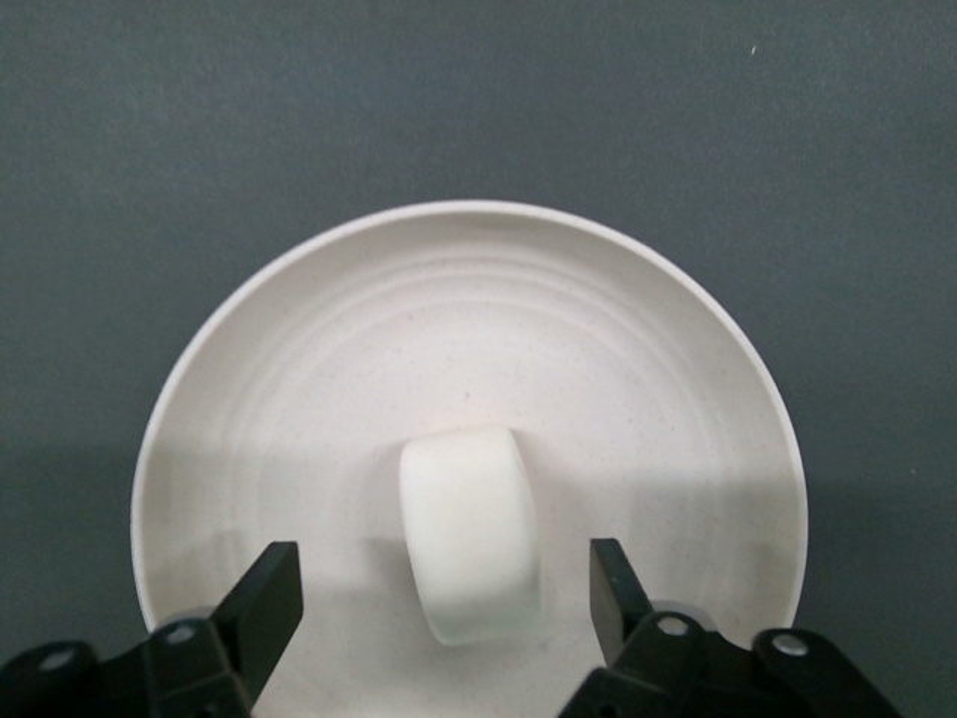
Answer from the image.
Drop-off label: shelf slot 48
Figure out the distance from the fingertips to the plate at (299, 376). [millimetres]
76
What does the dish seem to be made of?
Ceramic or a similar-looking plastic
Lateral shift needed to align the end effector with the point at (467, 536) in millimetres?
right 6
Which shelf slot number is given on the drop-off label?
Slot 48
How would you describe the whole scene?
A shallow, round, off-white dish sits on a plain dark grey surface, holding a single smooth white piece with rounded edges. Two black gripper fingers come in from the lower corners, one on either side of the piece. The rest of the surface is almost bare.
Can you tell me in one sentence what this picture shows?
A smooth white object with rounded edges rests in a round off-white dish on a dark grey surface, with two black gripper fingers reaching in from the bottom.
